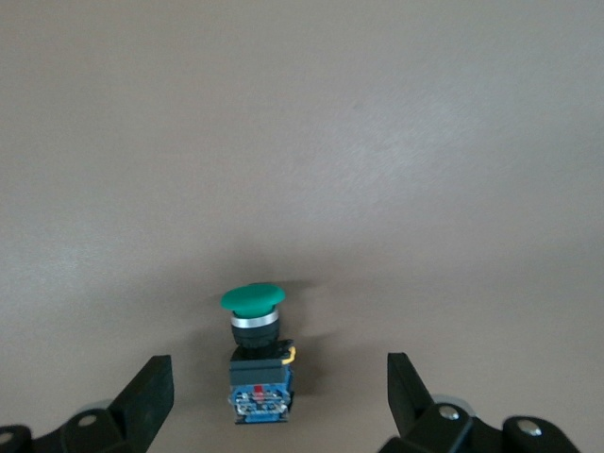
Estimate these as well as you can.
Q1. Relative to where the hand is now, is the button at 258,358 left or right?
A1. left

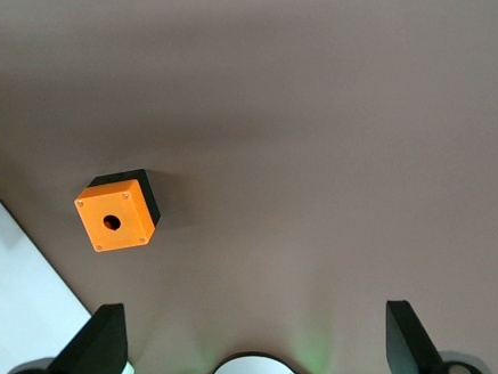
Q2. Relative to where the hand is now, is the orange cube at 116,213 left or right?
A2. left

